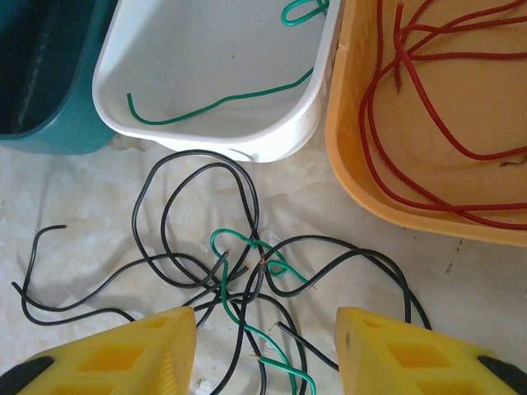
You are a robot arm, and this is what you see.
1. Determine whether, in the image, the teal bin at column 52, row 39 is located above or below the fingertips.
above
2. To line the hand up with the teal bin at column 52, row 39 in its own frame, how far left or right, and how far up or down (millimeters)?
left 230 and up 80
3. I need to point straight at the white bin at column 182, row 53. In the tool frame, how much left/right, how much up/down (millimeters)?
left 72 and up 66
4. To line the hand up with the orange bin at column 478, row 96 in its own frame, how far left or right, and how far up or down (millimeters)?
right 137 and up 43
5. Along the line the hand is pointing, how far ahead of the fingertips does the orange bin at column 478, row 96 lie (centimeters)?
14.4
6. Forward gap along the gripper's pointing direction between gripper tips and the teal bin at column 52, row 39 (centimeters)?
32.4
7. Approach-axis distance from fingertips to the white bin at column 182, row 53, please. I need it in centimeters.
24.7
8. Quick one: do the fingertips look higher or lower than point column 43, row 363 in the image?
higher
